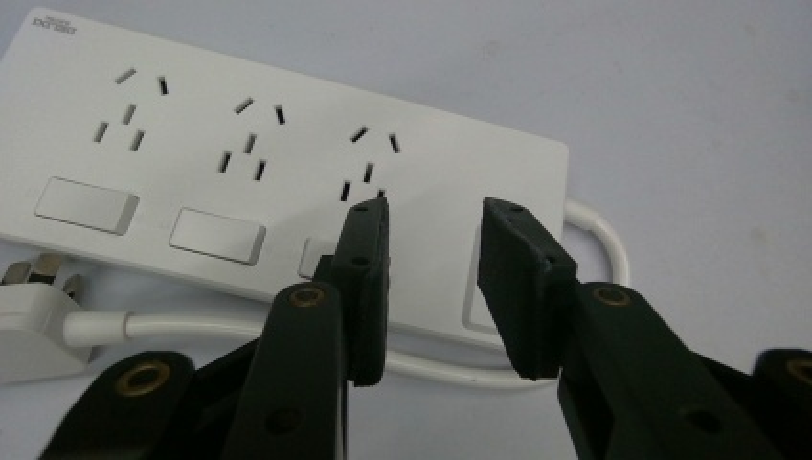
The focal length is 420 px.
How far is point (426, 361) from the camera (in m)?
0.151
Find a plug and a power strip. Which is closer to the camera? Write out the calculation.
Plug: pixel (29, 313), depth ~ 11.9 cm
Power strip: pixel (190, 142), depth ~ 14.8 cm
Compare the depths: 11.9 < 14.8
Answer: plug
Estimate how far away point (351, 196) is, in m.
0.150
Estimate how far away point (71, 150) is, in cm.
14.2
